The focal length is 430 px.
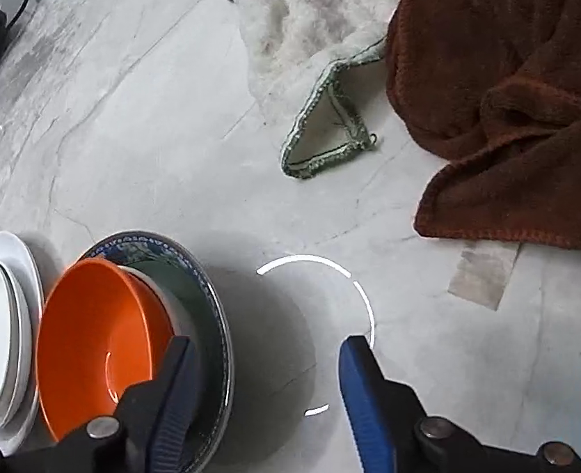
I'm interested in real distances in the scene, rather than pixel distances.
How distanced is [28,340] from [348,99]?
0.29m

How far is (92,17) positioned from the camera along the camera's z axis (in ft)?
1.43

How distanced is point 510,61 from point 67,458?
224 mm

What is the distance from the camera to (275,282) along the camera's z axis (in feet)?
0.79

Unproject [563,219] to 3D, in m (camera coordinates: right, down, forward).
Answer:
(0.118, -0.007, 0.158)

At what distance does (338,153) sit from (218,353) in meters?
0.12

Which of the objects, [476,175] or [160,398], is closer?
[160,398]

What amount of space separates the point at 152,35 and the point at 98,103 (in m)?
0.08

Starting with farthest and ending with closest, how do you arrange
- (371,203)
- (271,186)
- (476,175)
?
1. (271,186)
2. (371,203)
3. (476,175)

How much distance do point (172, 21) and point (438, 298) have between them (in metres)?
0.33

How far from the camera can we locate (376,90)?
0.24m

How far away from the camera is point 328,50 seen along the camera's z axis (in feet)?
0.74

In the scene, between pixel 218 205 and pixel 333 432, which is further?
pixel 218 205

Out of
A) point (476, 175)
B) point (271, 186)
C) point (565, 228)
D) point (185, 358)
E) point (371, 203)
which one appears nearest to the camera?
point (185, 358)

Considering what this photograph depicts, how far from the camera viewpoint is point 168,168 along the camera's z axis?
0.30m

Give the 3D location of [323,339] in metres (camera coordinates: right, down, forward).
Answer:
(0.018, 0.054, 0.220)

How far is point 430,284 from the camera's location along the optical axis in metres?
0.20

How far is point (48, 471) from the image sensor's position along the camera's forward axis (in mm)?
59

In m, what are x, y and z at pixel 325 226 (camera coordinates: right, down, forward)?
(0.020, -0.006, 0.236)

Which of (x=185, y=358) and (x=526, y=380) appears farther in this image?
(x=526, y=380)

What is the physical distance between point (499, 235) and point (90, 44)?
1.483 ft

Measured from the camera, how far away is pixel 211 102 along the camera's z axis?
300mm

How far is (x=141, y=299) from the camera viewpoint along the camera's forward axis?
0.18 metres
